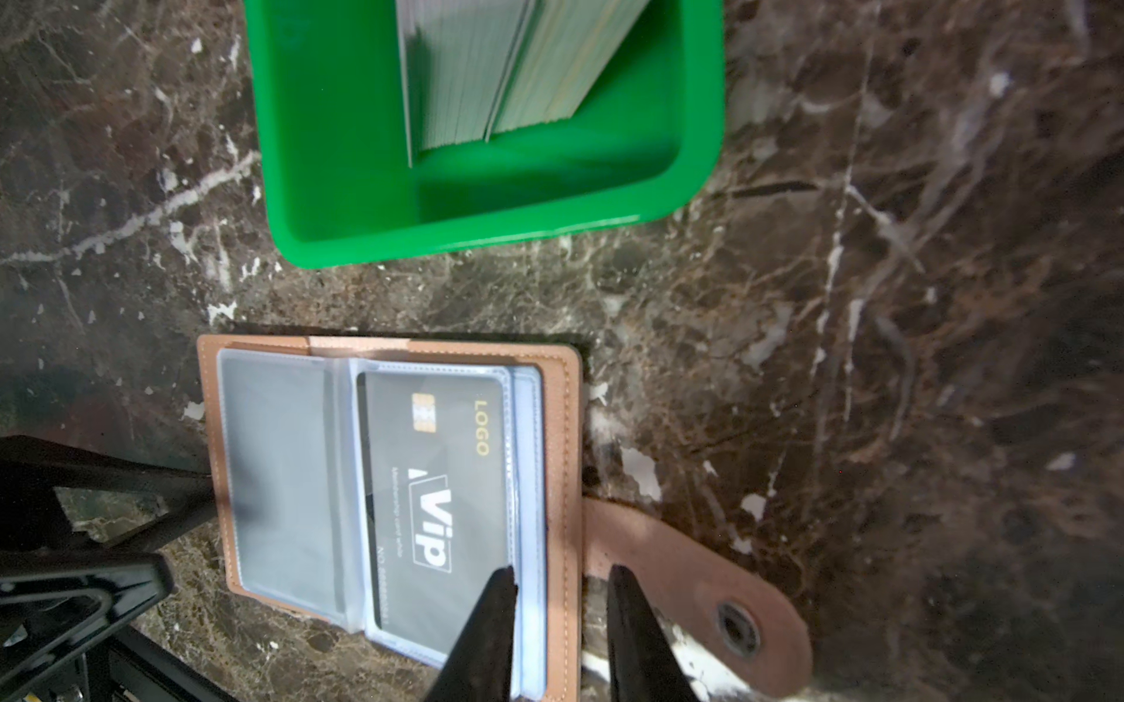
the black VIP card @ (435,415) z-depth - 11.8 centimeters
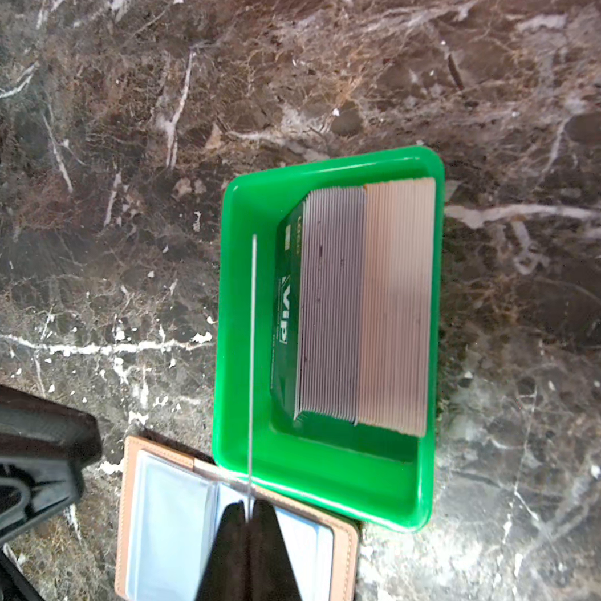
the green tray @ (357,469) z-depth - 17.2 centimeters
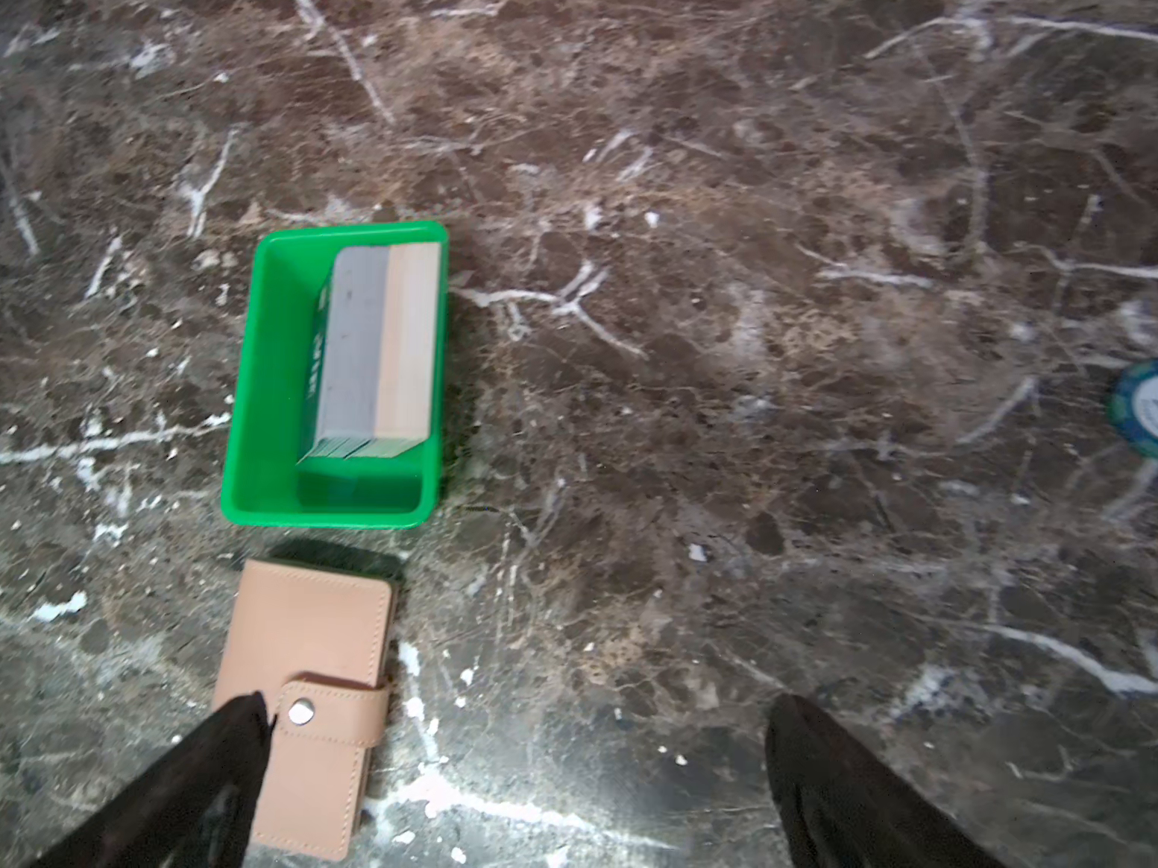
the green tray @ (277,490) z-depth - 24.3 centimeters
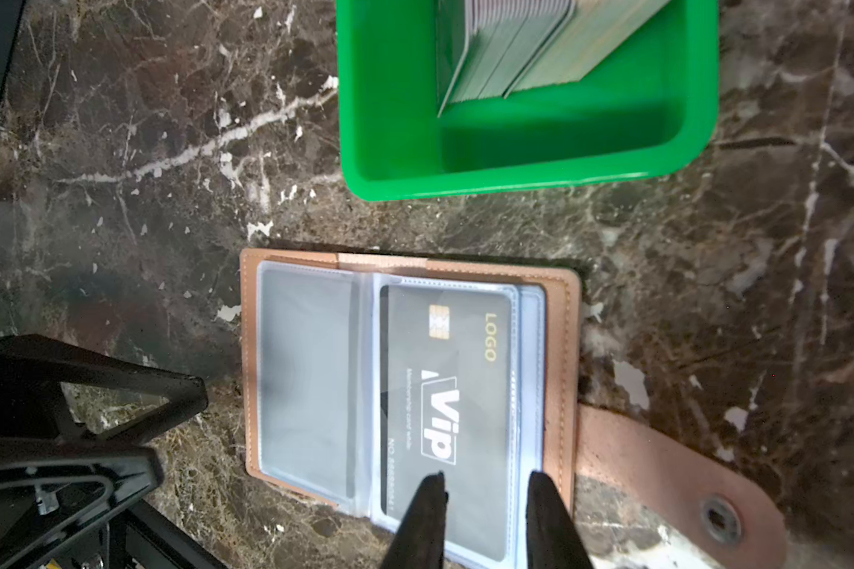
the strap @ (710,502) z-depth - 11.5 centimeters
